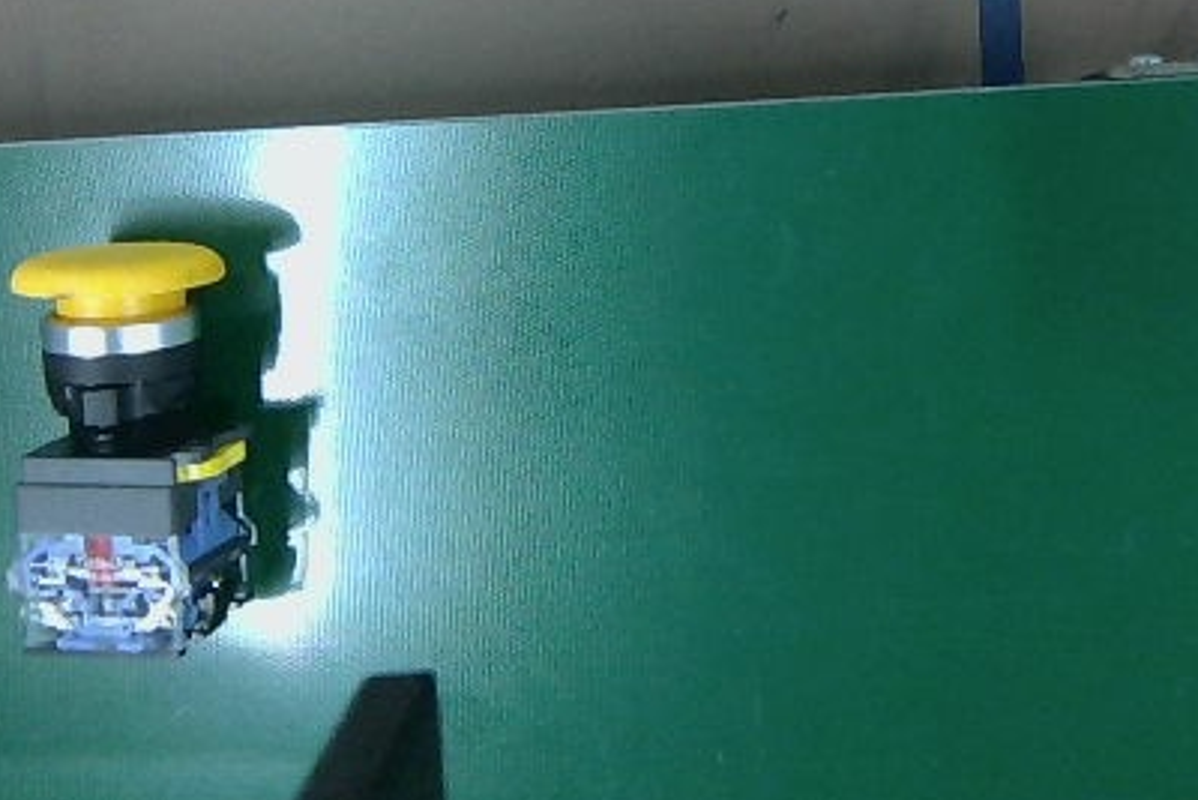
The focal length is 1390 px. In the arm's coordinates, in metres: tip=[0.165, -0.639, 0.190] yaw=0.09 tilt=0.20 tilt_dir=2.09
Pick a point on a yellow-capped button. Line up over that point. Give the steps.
Yellow-capped button: pixel (109, 280)
Going straight down, the gripper lands at: (865, 519)
Error right in the image: about -0.149 m
Error up in the image: about 0.053 m
Image right, in the arm's axes = (cos(yaw), sin(yaw)) = (cos(0.09), sin(0.09)) = (0.996, 0.090)
Image up, in the arm's axes = (-sin(yaw), cos(yaw)) = (-0.090, 0.996)
Move = error right * image right + error up * image up = -0.149 * (0.996, 0.090) + 0.053 * (-0.090, 0.996) = (-0.153, 0.039) m
New position = tip + move = (0.165, -0.639) + (-0.153, 0.039) = (0.012, -0.600) m
Distance to move = sqrt((-0.153)^2 + 0.039^2) = 0.158 m
Already lined up (within 0.02 m)? 0.158 >= 0.02, so no
